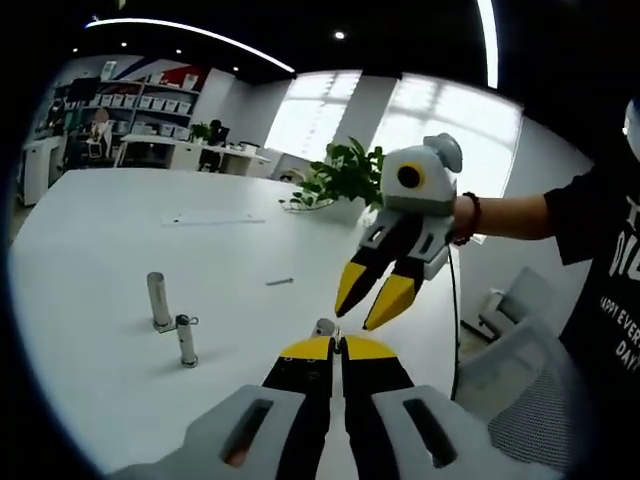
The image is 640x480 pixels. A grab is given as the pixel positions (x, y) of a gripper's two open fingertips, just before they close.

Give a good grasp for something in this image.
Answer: [[167, 342], [203, 340]]

